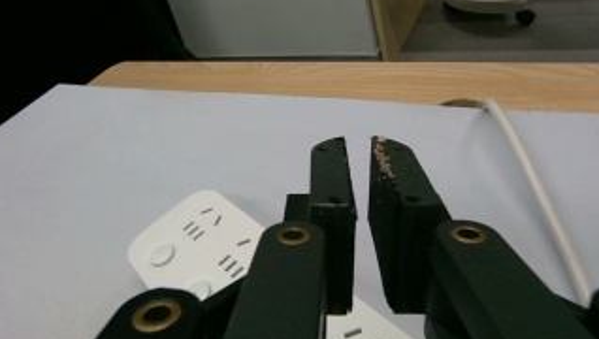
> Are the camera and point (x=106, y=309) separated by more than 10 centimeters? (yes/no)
Yes
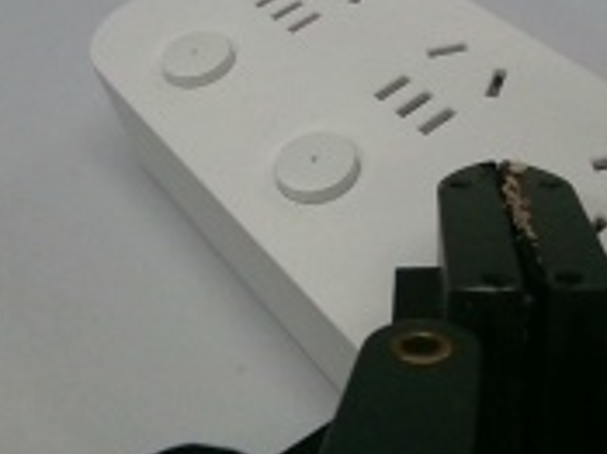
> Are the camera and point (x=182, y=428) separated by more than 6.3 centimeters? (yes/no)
Yes
